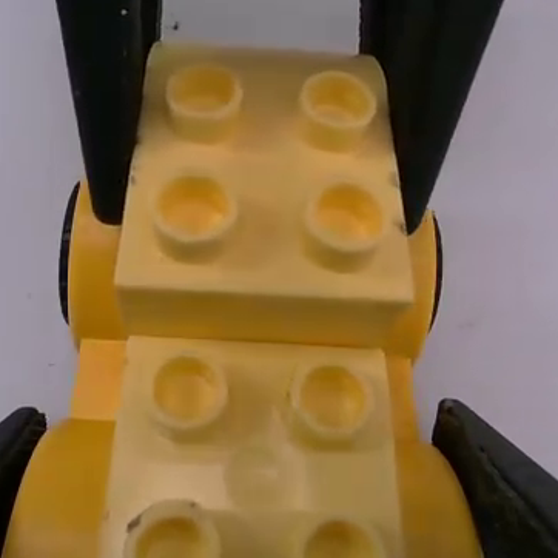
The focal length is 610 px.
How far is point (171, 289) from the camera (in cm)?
6.7
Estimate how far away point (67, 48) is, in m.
0.07
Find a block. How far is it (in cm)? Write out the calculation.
Pixel: (253, 473)
Opposite edges: (111, 459), (395, 459)
Size in pixels = 395 − 111 = 284 px
Physical size ≈ 3.1 cm
Distance from the camera = focal length × physical size / size in pixels = 610 × 3.1 / 284 = 6.7 cm
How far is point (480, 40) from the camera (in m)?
0.07
